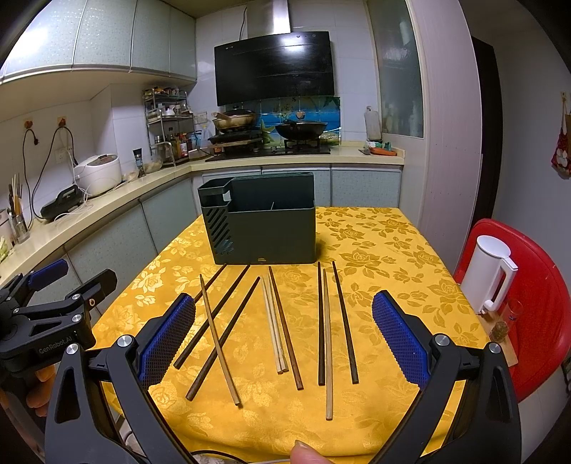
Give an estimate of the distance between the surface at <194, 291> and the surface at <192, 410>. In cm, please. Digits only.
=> 22.5
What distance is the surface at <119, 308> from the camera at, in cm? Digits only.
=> 31.7
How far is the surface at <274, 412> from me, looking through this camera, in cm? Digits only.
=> 17.9
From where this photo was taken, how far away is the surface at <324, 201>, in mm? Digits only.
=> 1158
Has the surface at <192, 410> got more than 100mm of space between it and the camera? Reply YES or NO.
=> YES.
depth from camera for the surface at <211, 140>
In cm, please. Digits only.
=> 123.4
